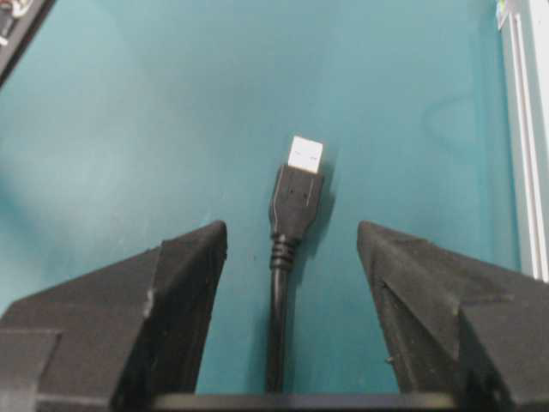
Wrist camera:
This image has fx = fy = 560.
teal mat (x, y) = 128,130
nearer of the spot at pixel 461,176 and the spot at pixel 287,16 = the spot at pixel 461,176
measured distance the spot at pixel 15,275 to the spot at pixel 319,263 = 0.10 m
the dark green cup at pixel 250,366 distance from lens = no dark green cup visible
